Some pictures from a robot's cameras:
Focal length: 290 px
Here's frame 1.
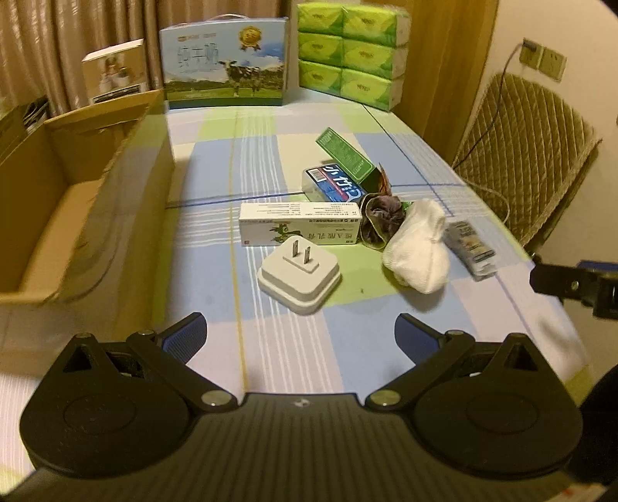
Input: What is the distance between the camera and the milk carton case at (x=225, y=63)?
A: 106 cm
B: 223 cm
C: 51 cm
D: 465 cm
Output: C
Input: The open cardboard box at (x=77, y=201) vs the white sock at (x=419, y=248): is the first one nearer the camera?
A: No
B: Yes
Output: A
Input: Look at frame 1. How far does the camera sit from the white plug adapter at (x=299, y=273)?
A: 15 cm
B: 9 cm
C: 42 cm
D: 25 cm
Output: D
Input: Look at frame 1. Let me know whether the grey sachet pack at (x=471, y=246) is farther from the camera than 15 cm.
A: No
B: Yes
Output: B
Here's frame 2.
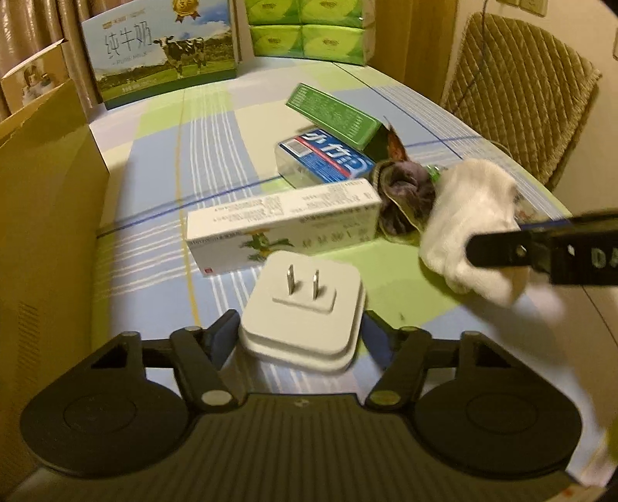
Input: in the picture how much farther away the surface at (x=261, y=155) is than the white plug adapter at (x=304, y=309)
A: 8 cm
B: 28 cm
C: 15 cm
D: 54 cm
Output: C
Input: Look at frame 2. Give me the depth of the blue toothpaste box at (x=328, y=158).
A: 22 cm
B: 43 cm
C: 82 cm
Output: A
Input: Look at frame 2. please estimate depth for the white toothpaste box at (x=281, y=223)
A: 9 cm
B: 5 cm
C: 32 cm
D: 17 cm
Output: D
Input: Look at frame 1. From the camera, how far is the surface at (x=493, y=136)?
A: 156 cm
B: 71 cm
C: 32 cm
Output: B
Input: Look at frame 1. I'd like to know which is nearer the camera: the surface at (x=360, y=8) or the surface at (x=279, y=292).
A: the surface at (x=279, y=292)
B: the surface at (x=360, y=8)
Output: A
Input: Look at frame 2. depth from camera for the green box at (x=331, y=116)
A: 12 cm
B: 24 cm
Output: B
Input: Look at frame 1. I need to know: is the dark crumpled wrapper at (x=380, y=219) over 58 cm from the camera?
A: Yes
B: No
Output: B
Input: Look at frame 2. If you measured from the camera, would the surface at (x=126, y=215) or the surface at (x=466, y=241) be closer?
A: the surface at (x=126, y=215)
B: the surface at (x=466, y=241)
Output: B
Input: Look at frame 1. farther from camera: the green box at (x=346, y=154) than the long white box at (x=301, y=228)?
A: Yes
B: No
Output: A
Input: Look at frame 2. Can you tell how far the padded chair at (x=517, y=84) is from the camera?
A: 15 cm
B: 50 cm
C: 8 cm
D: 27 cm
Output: B
